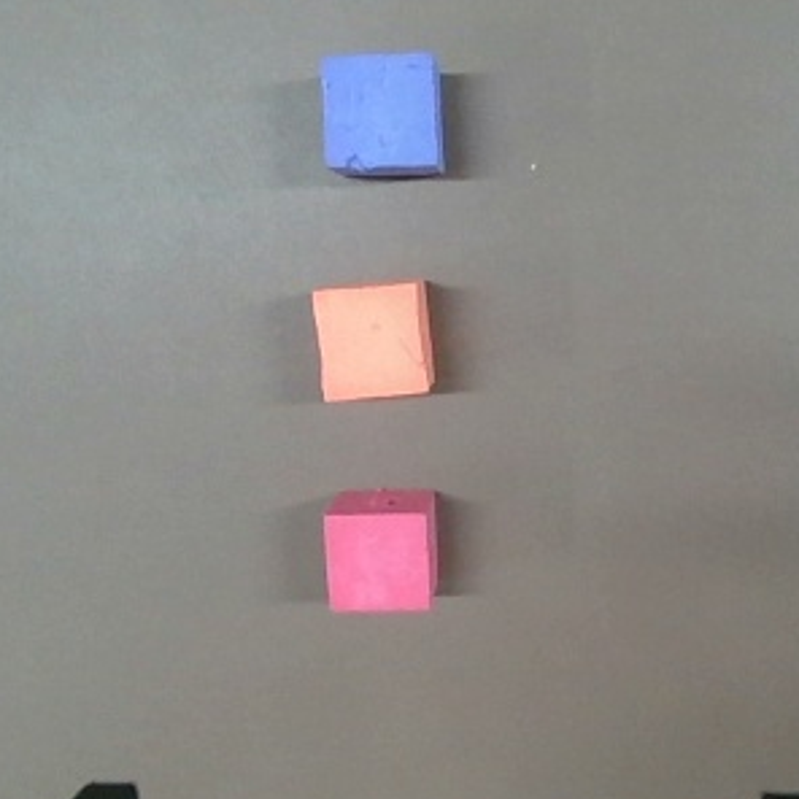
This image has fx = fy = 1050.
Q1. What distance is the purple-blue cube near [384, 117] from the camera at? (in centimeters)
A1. Roughly 56.3 centimeters.

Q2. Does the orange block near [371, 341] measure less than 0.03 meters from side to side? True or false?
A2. False.

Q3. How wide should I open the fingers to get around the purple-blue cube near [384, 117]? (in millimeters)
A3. Roughly 65 millimeters.

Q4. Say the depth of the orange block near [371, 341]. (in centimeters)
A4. Roughly 58.2 centimeters.

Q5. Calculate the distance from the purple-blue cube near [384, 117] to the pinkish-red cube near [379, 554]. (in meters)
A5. Roughly 0.244 meters.

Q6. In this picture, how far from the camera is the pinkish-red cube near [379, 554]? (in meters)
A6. Roughly 0.608 meters.

